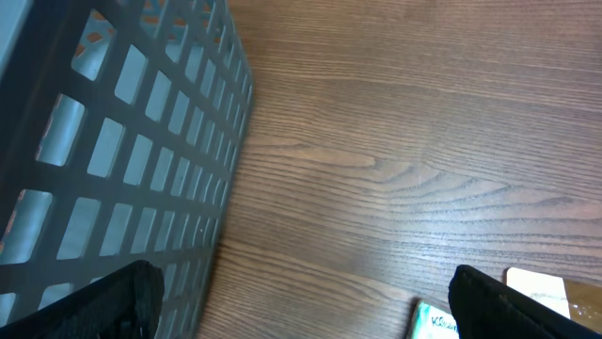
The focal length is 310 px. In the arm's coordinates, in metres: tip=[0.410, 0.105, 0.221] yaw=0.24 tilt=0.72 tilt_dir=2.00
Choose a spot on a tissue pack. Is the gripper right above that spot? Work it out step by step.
Tissue pack: pixel (433, 321)
Going straight down, the gripper lands at: (334, 258)
Offset right in the picture ≈ 0.084 m
Offset up in the picture ≈ -0.051 m
Picture right, in the arm's axes = (cos(yaw), sin(yaw)) = (cos(0.24), sin(0.24)) = (0.971, 0.238)
Picture up, in the arm's axes = (-sin(yaw), cos(yaw)) = (-0.238, 0.971)
Move = offset right · picture right + offset up · picture up = 0.084 · (0.971, 0.238) + (-0.051) · (-0.238, 0.971) = (0.094, -0.030) m
New position = tip + move = (0.410, 0.105) + (0.094, -0.030) = (0.504, 0.075) m
Length of the move = √(0.094² + (-0.030)²) = 0.099 m
Lined up (within 0.02 m)? 0.099 ≥ 0.02, so no
